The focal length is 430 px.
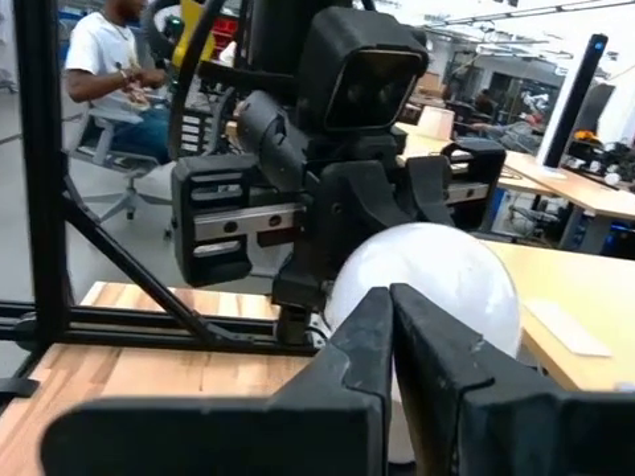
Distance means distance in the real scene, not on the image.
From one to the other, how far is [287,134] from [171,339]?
55.1 cm

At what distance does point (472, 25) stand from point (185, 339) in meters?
5.010

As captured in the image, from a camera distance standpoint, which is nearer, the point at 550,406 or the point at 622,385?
the point at 550,406

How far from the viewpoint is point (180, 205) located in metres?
0.173

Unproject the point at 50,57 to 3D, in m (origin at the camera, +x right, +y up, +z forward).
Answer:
(-0.304, 0.207, 0.502)

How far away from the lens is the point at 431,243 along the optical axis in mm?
146

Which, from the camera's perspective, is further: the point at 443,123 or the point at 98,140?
the point at 443,123

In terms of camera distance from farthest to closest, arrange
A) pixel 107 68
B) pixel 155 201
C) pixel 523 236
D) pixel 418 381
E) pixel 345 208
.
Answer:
pixel 523 236, pixel 155 201, pixel 107 68, pixel 345 208, pixel 418 381

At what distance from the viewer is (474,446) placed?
5.2 cm

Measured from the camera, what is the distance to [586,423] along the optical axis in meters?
0.032

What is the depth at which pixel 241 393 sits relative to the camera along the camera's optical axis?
24.24 inches

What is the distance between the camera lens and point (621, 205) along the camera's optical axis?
7.333ft

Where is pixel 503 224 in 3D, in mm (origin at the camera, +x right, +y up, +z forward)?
(1674, 126, 3733)

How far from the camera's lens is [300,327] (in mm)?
692

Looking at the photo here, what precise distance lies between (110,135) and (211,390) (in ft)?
5.990

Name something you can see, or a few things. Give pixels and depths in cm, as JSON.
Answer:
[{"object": "person", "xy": [109, 60], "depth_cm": 191.6}, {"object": "globe", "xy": [433, 280], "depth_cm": 13.7}]

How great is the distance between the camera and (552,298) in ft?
3.051
